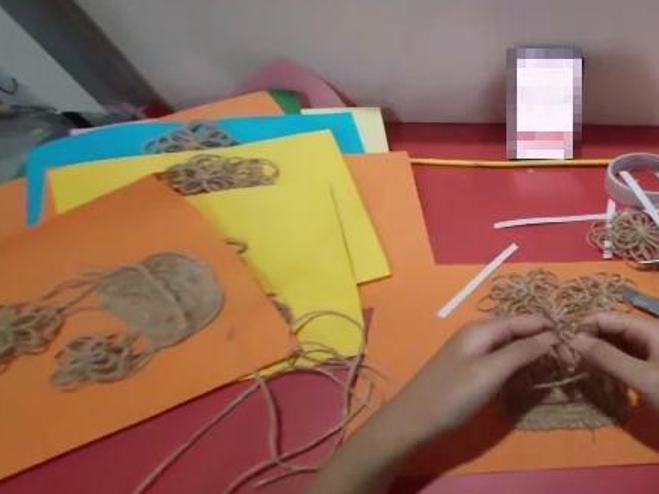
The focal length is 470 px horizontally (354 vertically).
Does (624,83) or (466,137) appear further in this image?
(466,137)

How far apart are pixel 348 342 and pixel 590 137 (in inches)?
17.07

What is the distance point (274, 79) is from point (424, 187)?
23.8 cm

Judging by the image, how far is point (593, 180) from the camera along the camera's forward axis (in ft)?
1.544

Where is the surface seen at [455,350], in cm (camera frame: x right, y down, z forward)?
(7.0, 8.1, 28.0)

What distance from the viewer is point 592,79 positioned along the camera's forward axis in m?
0.480

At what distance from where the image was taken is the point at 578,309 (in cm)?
35.5

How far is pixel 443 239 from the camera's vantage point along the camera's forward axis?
459mm

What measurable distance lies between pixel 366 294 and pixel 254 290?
86 mm

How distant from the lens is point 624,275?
1.219 feet

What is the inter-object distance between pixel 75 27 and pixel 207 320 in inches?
16.55

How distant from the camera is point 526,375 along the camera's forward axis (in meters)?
0.336

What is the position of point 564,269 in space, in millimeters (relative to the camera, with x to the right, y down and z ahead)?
(200, 31, 393)

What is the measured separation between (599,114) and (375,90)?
288mm

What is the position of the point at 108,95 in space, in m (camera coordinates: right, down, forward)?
(-0.228, -0.228, 0.664)

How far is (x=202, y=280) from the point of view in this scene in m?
0.459

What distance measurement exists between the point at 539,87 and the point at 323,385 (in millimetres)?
451

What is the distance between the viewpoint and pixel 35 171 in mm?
586

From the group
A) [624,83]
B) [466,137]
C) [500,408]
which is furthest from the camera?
[466,137]

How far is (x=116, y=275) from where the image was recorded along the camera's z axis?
483mm

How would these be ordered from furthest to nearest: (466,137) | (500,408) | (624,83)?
(466,137), (624,83), (500,408)

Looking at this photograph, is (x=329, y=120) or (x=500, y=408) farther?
(x=329, y=120)

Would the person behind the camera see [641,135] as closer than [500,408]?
No
